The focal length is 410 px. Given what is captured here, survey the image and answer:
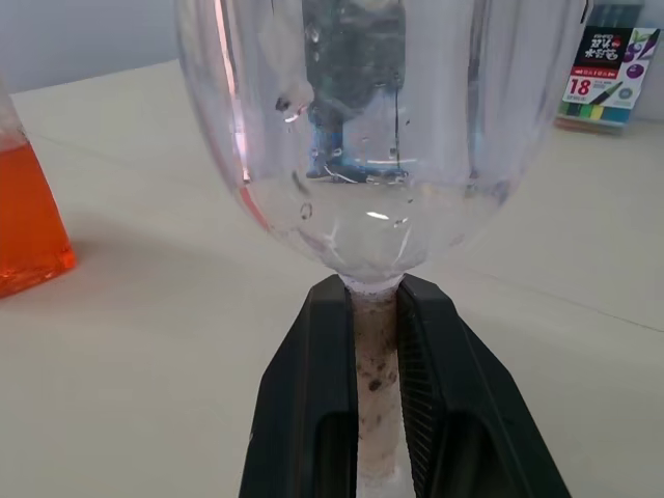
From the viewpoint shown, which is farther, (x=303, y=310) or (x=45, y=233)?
(x=45, y=233)

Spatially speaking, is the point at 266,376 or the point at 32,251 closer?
the point at 266,376

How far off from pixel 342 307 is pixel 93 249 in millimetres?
224

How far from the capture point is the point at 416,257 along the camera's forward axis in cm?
8.3

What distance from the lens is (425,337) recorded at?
0.07 m

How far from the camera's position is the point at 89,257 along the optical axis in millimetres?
239

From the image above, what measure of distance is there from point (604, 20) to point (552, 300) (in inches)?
14.78

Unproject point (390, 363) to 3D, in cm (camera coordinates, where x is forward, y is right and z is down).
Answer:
(8.8, 1.4, 2.5)

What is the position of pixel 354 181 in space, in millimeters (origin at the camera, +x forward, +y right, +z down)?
(87, 6, -14)

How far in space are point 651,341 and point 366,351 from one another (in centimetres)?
17.4

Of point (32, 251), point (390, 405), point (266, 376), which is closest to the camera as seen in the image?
point (266, 376)

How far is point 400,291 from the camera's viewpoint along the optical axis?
84 millimetres

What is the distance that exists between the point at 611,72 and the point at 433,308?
474 millimetres

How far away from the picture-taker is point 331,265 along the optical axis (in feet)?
0.28

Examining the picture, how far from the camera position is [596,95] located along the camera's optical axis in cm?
42.0

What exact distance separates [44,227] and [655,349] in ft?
1.02

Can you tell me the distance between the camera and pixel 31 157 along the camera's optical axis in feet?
0.69

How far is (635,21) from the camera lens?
1.330ft

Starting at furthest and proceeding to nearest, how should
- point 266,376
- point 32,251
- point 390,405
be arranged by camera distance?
1. point 32,251
2. point 390,405
3. point 266,376

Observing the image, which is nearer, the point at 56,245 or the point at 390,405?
the point at 390,405

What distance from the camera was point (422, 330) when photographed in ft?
0.23

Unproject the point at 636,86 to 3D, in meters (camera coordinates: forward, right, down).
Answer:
(0.406, 0.311, -0.164)

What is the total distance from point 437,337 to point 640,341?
0.571ft
